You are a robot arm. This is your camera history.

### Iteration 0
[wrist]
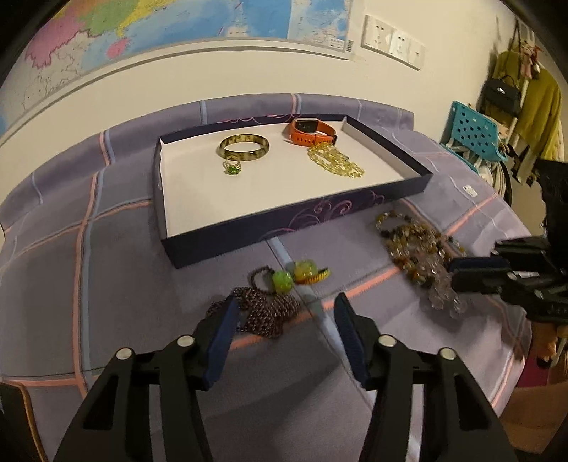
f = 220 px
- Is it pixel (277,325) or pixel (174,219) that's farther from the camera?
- pixel (174,219)
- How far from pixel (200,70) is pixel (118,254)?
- approx. 30.4 cm

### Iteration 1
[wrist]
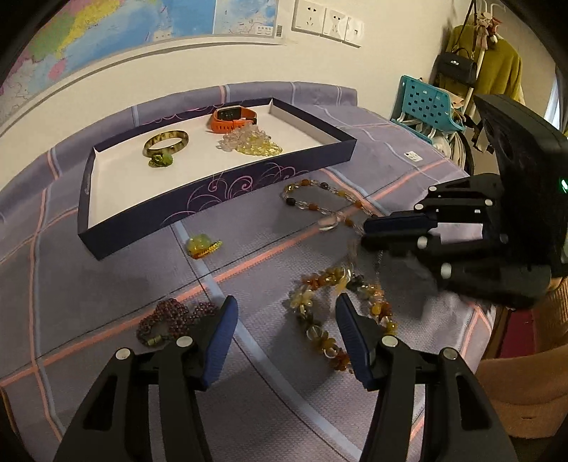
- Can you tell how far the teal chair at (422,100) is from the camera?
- approx. 58.7 cm
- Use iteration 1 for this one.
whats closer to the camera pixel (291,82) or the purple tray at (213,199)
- the purple tray at (213,199)
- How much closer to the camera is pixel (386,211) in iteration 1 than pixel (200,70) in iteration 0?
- 4.0 cm
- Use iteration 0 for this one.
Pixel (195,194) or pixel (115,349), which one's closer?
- pixel (115,349)
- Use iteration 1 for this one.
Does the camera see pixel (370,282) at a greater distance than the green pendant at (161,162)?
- no
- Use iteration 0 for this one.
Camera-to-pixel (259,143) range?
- approx. 26.3 cm
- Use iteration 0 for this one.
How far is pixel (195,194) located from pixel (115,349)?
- approx. 15.2 cm
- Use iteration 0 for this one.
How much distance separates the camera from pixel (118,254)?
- approx. 14.0 cm
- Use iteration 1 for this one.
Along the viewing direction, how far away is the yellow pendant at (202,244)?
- approx. 14.3 cm
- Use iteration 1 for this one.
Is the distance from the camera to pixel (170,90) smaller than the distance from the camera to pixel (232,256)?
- no
